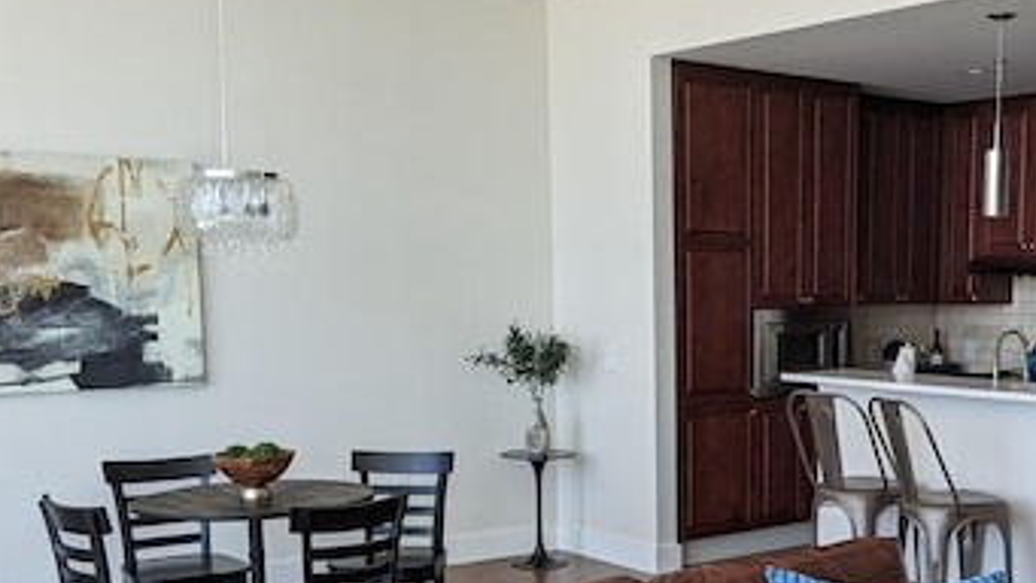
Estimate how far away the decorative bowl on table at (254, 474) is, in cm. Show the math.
Opposite edges: (212, 460), (294, 460)
Actual span ≈ 28.5 cm
Span in pixels = 294 − 212 = 82 px
Focal length ≈ 1370 px
Distance from the camera = focal length × actual span / span in pixels = 1370 × 28.5 / 82 = 476.2 cm
